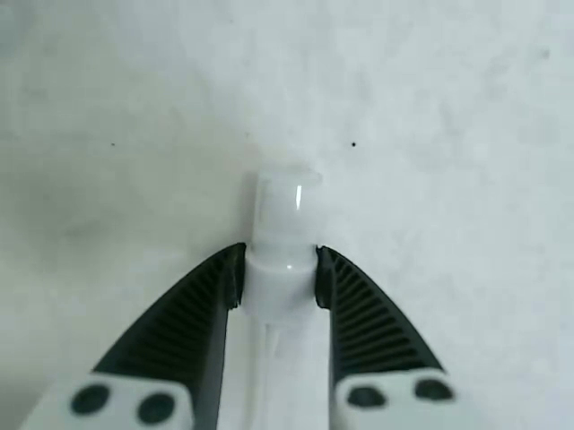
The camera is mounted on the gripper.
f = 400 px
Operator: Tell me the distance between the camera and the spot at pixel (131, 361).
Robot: I'd estimate 0.089 m.
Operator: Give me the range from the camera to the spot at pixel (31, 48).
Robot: 0.119 m from the camera.
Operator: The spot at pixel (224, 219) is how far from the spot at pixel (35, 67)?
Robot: Close to 0.072 m.
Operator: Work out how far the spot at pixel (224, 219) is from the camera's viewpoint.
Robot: Somewhere near 0.140 m.
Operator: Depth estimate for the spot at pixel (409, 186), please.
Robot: Estimated at 0.137 m.
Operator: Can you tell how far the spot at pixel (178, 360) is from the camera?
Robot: Its depth is about 0.089 m.
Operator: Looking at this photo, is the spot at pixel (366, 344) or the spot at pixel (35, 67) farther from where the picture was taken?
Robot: That would be the spot at pixel (35, 67).
